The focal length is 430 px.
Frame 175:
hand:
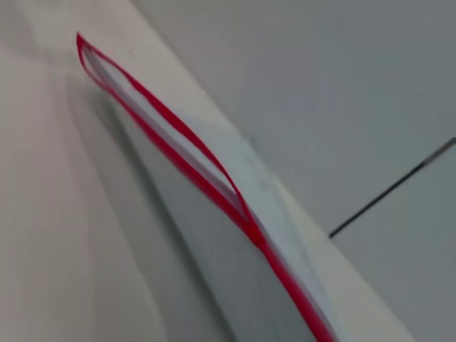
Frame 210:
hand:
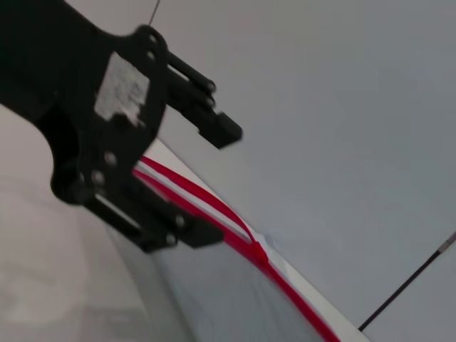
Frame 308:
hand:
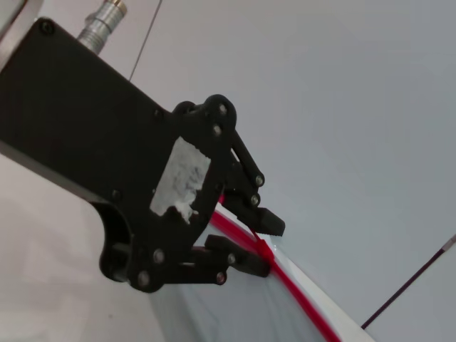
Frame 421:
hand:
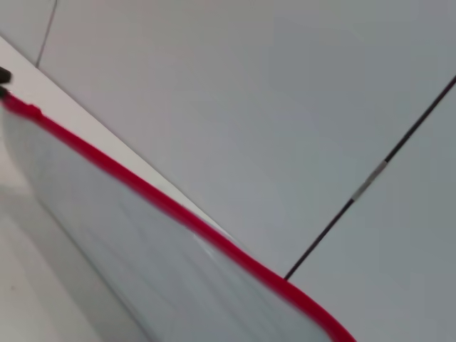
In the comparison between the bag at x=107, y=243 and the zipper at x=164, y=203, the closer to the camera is the bag.
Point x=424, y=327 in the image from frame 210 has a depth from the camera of 402 millimetres.
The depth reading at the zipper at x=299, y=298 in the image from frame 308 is 429 millimetres.
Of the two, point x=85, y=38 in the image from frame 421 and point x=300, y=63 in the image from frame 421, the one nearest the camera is point x=300, y=63 in the image from frame 421.
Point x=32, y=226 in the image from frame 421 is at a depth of 347 millimetres.
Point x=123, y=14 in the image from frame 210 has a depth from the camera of 587 millimetres.
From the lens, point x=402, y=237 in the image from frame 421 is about 379 millimetres away.
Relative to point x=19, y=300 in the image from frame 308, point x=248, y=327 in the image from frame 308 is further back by 75 millimetres.
